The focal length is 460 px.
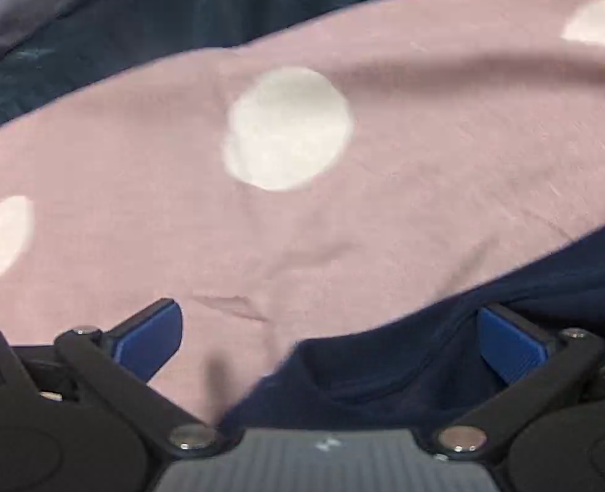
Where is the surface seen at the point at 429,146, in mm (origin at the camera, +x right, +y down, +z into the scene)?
(49, -38, 169)

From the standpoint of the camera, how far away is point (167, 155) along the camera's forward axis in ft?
0.67

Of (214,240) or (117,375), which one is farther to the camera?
(214,240)

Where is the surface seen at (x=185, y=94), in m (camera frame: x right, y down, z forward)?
(-0.061, -0.077, 0.223)

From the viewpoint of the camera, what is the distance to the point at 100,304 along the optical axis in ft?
0.54

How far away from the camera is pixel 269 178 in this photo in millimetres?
180

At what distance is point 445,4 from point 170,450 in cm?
23.7

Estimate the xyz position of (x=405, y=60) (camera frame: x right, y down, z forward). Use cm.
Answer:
(4.6, -8.3, 19.2)

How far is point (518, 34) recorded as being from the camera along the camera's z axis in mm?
181

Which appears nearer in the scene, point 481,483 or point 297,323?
point 481,483

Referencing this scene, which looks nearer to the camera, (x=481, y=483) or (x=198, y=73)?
(x=481, y=483)

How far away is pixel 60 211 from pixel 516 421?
0.680ft

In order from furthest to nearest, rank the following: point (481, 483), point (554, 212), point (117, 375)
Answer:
point (554, 212) > point (117, 375) > point (481, 483)

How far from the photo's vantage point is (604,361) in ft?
0.26

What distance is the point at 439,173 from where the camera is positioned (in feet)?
0.53

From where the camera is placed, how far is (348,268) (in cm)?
15.1

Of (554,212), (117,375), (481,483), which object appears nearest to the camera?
(481,483)

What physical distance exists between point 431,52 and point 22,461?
0.21 metres

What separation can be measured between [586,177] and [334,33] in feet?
0.47

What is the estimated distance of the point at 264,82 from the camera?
8.27 inches

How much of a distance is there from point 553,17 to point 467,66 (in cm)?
6.4

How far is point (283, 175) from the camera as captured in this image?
17.9cm

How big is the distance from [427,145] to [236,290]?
90mm
